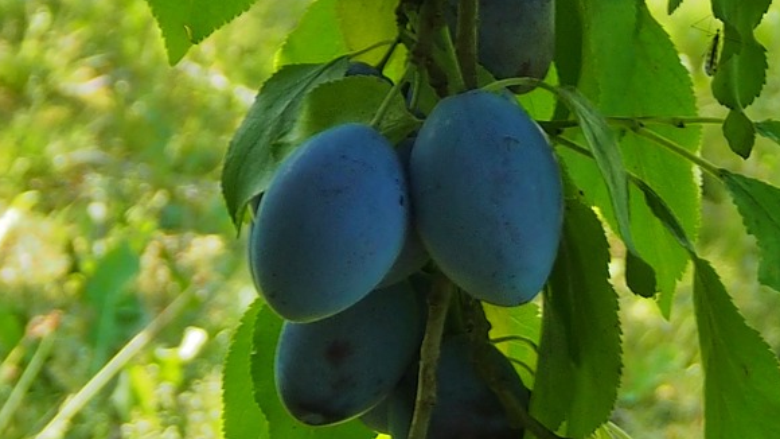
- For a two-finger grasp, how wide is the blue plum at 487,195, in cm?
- 2.6 cm
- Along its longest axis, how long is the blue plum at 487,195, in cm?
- 3.8 cm
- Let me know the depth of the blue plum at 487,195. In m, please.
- 0.511 m
